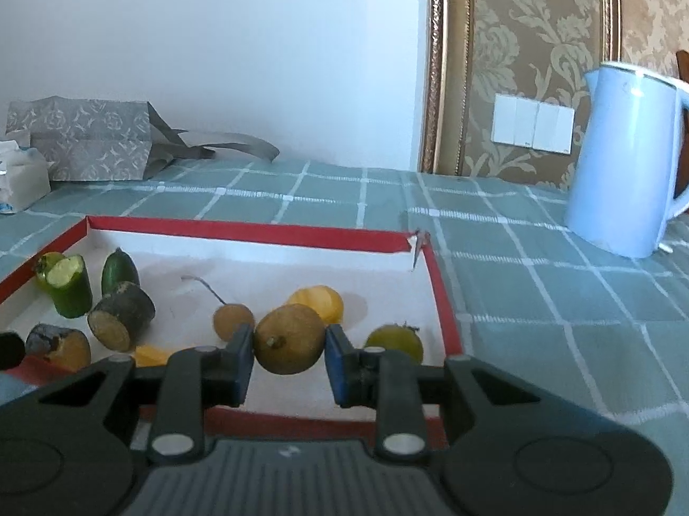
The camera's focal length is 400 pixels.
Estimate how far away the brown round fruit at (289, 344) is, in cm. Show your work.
Physical span ≈ 2.6 cm
Edges: (289, 304), (289, 374)
Span in the image = 374 - 304 = 70 px
Depth = focal length * physical span / span in the image = 400 * 2.6 / 70 = 14.9 cm
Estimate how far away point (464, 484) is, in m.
0.044
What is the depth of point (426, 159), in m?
0.665
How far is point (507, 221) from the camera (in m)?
0.440
